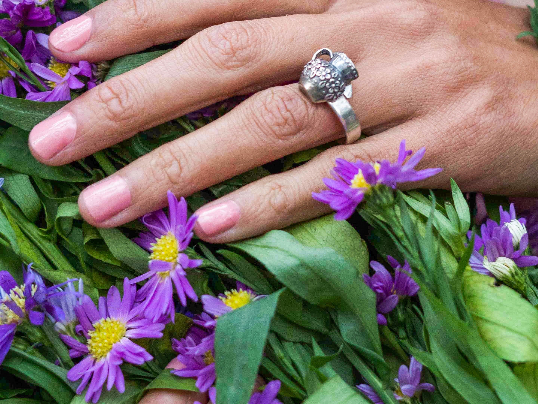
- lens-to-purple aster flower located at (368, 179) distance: 24.1 cm.
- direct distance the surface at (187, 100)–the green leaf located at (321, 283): 7.6 cm.
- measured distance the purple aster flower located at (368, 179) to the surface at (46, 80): 11.7 cm.
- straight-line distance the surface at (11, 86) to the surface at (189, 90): 5.7 cm.
